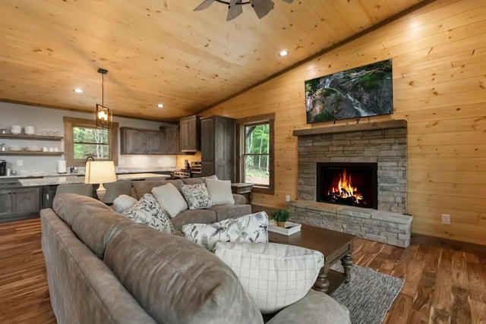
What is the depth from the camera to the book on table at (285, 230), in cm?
247.5
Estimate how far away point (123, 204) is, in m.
2.182
